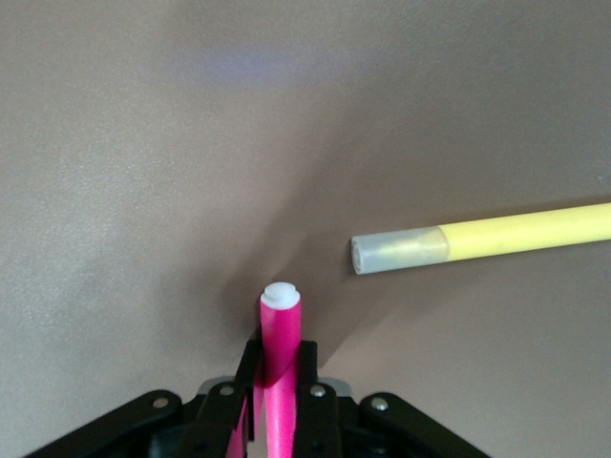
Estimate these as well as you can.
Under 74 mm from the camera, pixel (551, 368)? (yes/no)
No.

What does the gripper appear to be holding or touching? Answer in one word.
Marker

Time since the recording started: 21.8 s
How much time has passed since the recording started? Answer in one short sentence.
21.8 seconds have passed since the recording started.

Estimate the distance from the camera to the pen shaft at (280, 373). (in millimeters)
148

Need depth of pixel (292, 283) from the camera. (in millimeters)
151

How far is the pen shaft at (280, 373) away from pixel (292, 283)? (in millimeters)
36

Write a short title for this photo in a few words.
Gripper with pink and yellow markers

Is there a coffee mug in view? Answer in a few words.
No, there isn't one.

